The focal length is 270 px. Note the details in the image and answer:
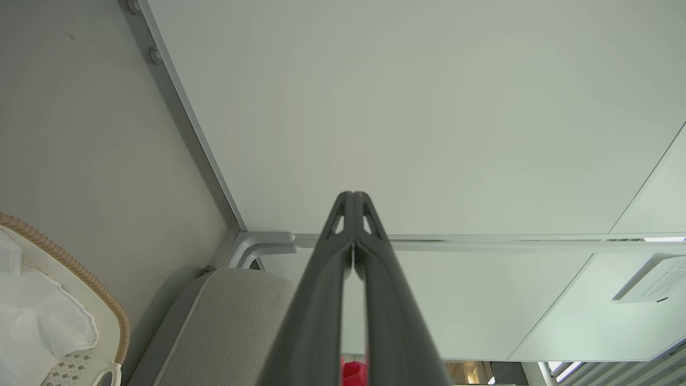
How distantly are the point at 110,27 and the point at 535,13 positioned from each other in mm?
792

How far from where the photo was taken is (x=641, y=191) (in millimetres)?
642

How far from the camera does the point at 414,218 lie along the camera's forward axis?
77.8cm

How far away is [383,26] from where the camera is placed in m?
0.475

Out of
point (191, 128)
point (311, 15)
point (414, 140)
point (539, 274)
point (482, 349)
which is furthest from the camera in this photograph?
point (482, 349)

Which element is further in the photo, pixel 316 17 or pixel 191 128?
pixel 191 128

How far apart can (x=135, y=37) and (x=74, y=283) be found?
51.0cm

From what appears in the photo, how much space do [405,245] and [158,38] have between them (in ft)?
2.703

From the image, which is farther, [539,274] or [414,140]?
[539,274]

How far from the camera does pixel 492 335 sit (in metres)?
1.193

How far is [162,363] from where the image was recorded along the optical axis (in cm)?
51.3

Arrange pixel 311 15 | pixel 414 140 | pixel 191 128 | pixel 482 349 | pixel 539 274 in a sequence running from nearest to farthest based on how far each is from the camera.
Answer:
1. pixel 311 15
2. pixel 414 140
3. pixel 191 128
4. pixel 539 274
5. pixel 482 349

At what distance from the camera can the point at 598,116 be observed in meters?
0.534

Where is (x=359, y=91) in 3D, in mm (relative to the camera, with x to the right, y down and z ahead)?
(35, -217, 556)

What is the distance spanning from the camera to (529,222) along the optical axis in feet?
2.444

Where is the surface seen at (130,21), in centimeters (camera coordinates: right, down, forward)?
(-44.8, -36.1, 52.6)

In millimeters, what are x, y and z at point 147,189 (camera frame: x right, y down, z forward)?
(-437, -9, 585)

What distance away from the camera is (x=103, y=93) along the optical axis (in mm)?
479

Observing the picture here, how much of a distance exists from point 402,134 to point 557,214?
19.96 inches

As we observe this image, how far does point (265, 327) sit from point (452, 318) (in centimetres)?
87.9

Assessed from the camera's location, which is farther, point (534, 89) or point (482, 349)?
point (482, 349)

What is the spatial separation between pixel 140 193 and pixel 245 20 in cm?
42.2

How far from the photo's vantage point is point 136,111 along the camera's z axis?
0.553 m
